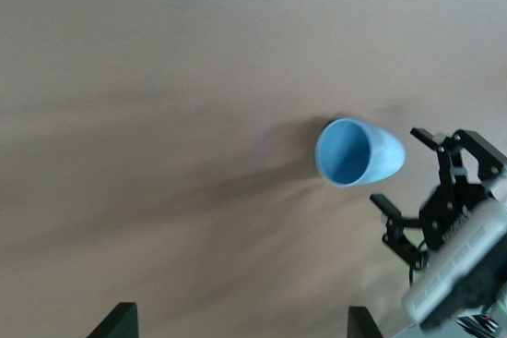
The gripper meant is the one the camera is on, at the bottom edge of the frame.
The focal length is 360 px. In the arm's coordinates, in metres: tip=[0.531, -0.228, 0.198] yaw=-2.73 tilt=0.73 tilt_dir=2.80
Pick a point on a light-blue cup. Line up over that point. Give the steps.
Light-blue cup: pixel (358, 153)
Where the gripper would land: (123, 160)
Gap right in the image ≈ 0.264 m
Gap up in the image ≈ -0.058 m
Image right, in the arm's axes = (cos(yaw), sin(yaw)) = (cos(-2.73), sin(-2.73)) = (-0.916, -0.400)
Image up, in the arm's axes = (-sin(yaw), cos(yaw)) = (0.400, -0.916)
Move = gap right × image right + gap up × image up = 0.264 × (-0.916, -0.400) + (-0.058) × (0.400, -0.916) = (-0.265, -0.052) m
New position = tip + move = (0.531, -0.228) + (-0.265, -0.052) = (0.266, -0.280) m
Distance to move = √((-0.265)² + (-0.052)²) = 0.270 m
Lined up already (within 0.02 m)? 0.270 ≥ 0.02, so no
